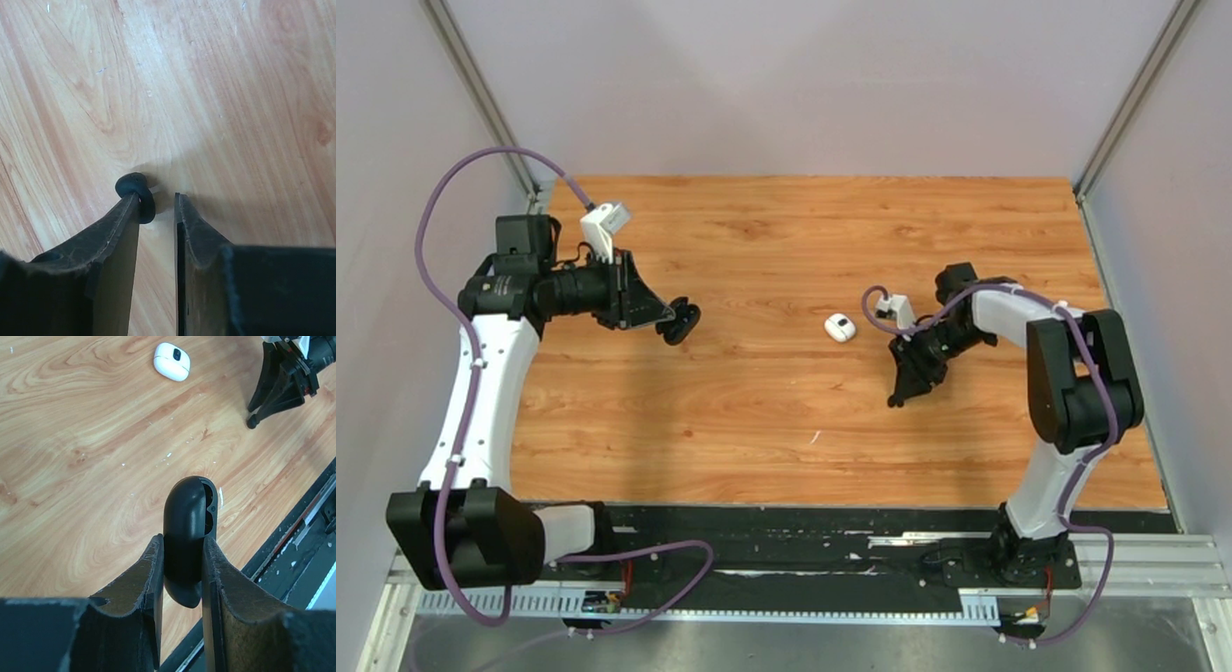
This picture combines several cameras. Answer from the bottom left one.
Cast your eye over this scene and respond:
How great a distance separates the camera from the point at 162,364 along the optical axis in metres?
0.42

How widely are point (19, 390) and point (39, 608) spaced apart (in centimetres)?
37.2

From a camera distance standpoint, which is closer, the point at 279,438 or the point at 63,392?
the point at 63,392

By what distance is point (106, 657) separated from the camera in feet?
0.17

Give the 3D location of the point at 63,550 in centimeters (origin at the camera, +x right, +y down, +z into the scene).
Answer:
(-11.9, 5.3, 35.2)

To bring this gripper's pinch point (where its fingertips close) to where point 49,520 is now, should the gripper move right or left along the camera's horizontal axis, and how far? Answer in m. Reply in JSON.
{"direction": "left", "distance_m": 0.140}

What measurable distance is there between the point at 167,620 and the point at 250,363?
44.7cm

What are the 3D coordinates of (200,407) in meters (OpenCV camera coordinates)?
(0.051, -0.149, 0.464)

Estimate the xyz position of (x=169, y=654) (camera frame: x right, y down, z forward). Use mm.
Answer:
(2, 200, 401)

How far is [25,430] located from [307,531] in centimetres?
49.1

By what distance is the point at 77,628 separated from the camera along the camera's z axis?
0.04 m

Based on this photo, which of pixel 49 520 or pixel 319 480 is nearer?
pixel 49 520

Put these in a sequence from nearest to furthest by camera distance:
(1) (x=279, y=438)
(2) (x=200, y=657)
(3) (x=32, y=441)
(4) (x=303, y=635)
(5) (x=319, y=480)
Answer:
(4) (x=303, y=635)
(3) (x=32, y=441)
(2) (x=200, y=657)
(1) (x=279, y=438)
(5) (x=319, y=480)

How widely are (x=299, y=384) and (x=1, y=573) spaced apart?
44.0cm

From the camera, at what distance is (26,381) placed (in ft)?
1.15

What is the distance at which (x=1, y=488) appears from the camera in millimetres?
330

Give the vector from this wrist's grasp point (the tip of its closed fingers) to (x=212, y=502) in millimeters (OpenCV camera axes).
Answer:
(14, -19, 4)

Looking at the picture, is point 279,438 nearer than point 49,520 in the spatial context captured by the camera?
No

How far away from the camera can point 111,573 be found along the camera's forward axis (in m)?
0.38

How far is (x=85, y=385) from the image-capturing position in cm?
38.2

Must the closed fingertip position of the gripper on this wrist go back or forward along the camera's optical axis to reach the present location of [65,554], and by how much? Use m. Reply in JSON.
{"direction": "forward", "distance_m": 0.204}

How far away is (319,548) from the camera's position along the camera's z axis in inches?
22.07

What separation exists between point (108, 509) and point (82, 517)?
3.4 cm

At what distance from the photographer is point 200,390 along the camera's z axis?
467 millimetres

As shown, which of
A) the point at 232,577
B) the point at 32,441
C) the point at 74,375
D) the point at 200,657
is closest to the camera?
the point at 232,577

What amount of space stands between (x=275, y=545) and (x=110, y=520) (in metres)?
0.30

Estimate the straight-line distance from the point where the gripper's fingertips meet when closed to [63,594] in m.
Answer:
0.25
